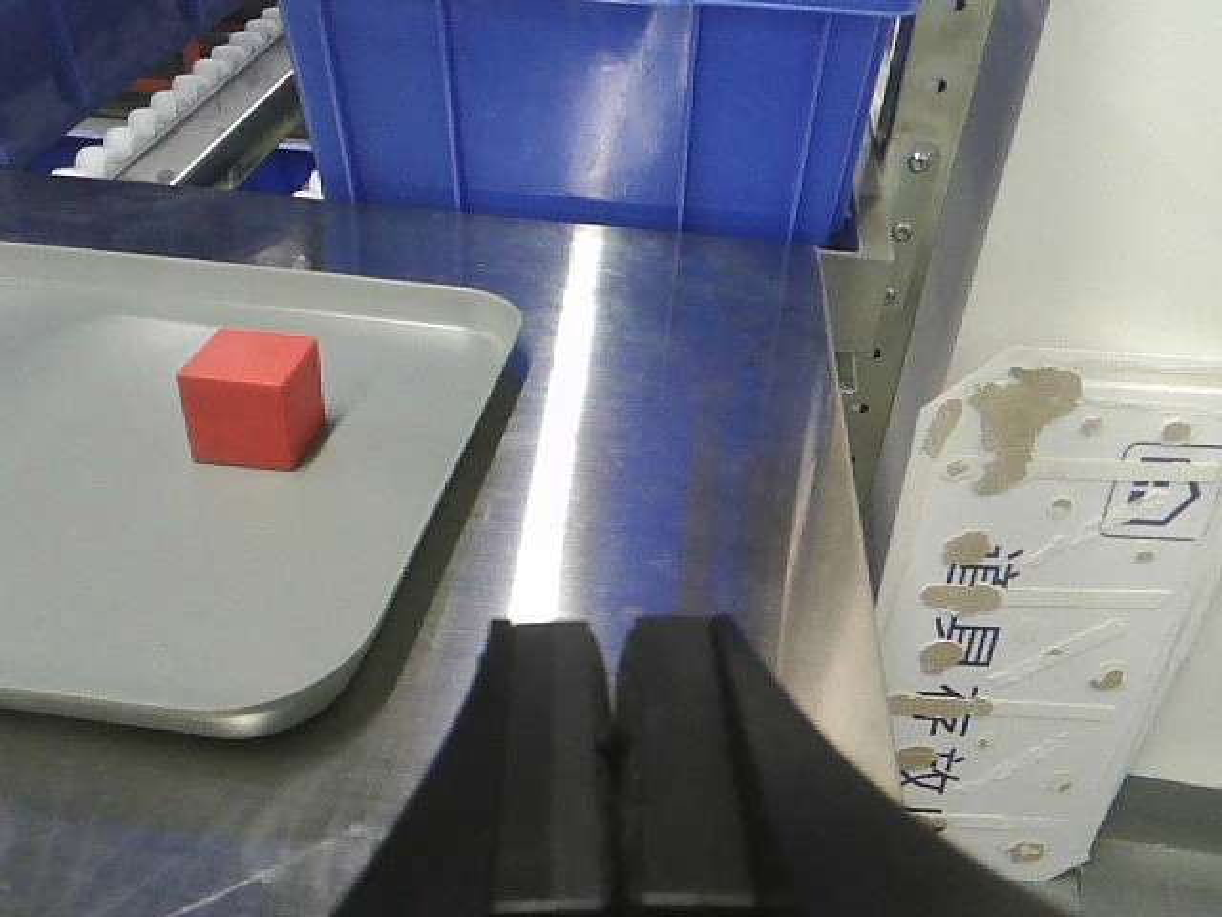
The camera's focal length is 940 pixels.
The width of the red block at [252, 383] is 4.7 cm.
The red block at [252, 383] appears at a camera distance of 31.5 cm.
